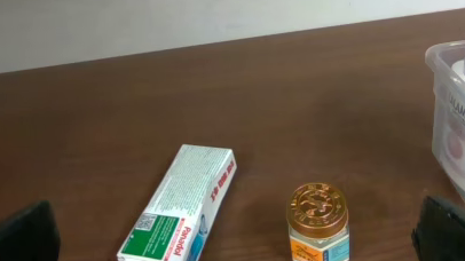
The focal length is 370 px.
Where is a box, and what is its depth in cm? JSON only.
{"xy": [159, 253], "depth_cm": 25.1}
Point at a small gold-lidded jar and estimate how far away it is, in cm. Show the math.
Location: (316, 205)
Edge pixels: (288, 230), (348, 227)
Size in pixels = √((348 − 288)² + (230 − 227)²) = 60 px
Real size ≈ 3.8 cm
Depth = focal length × real size ÷ size in pixels = 370 × 3.8 ÷ 60 = 23.4 cm
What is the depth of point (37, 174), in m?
0.397
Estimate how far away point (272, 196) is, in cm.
32.0
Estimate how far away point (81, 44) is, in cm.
63.8
